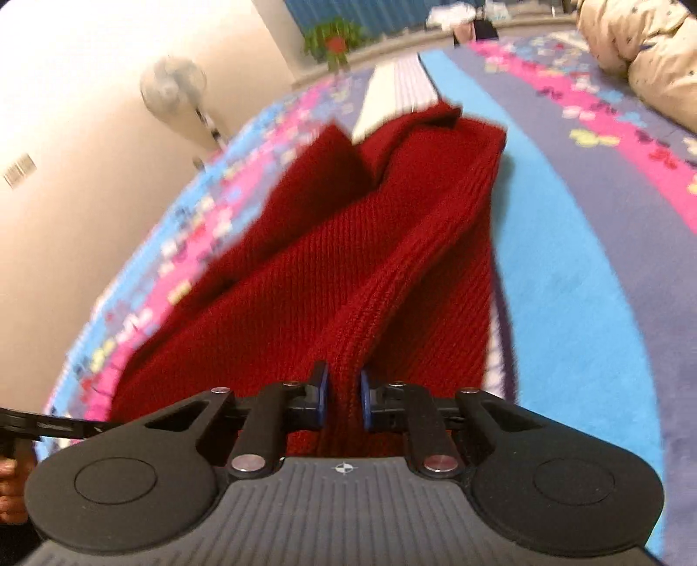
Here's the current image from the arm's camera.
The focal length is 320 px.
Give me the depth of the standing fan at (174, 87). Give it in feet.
4.9
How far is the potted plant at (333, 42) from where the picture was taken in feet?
5.4
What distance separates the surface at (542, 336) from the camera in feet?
0.7
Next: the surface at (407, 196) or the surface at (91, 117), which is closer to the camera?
surface at (407, 196)
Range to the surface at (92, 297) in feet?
4.1
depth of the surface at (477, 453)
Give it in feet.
0.2
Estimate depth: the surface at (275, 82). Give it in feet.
5.8
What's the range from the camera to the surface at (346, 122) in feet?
2.4
